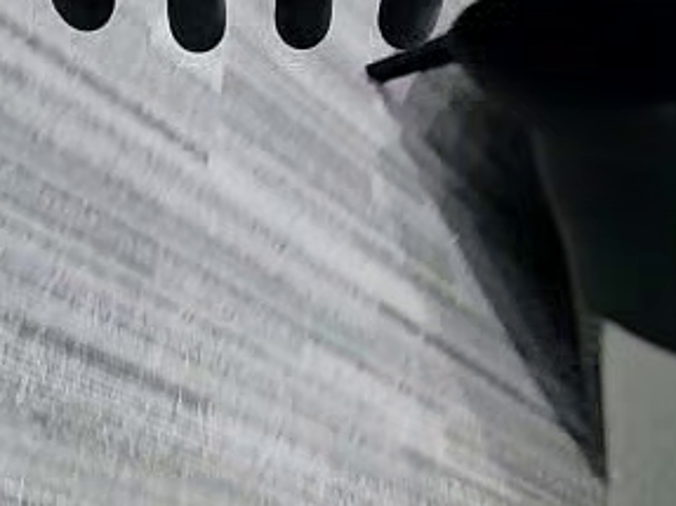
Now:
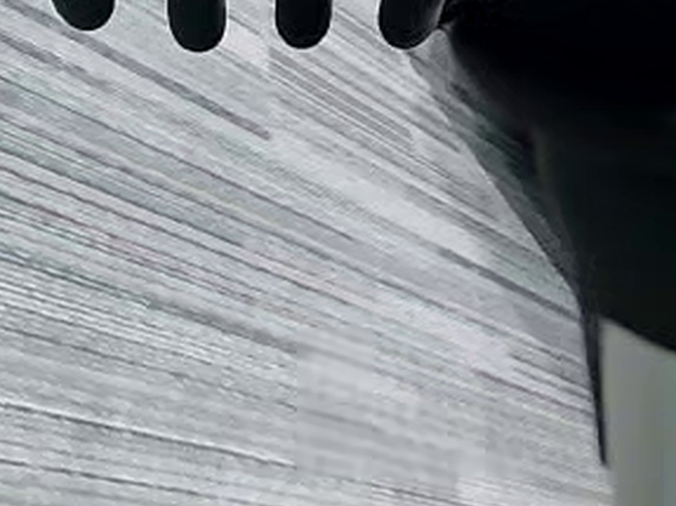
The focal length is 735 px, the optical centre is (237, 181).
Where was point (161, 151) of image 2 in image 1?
[72, 158]
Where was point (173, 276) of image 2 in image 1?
[57, 301]
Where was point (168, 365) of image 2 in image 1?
[29, 406]
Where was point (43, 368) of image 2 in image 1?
out of view
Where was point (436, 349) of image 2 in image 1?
[363, 419]
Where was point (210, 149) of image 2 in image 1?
[134, 164]
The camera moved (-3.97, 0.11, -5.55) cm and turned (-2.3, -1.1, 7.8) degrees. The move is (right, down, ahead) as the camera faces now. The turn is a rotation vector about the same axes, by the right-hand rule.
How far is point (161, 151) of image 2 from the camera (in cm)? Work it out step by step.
In image 1: (72, 158)
Lens distortion: small
Without the rotation = (72, 158) rotated by (2.3, 1.1, -7.8) degrees = (83, 150)
Parallax in x = 83 - 161 = -78 px
Pixels from centre = 83 - 237 = -154 px
Depth = (focal length × move right - pixels from centre × move ahead) / parallax = (735 × (-3.97) - (-154) × (-5.55)) / (-78) = (-2917.95 - 854.7) / (-78) = -3772.65 / (-78) = 48.4 cm
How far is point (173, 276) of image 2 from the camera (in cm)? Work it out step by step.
In image 1: (57, 301)
Lens distortion: small
Without the rotation = (57, 301) rotated by (2.3, 1.1, -7.8) degrees = (89, 293)
Parallax in x = 89 - 173 = -84 px
Pixels from centre = 89 - 237 = -148 px
Depth = (focal length × move right - pixels from centre × move ahead) / parallax = (735 × (-3.97) - (-148) × (-5.55)) / (-84) = (-2917.95 - 821.4) / (-84) = -3739.35 / (-84) = 44.5 cm
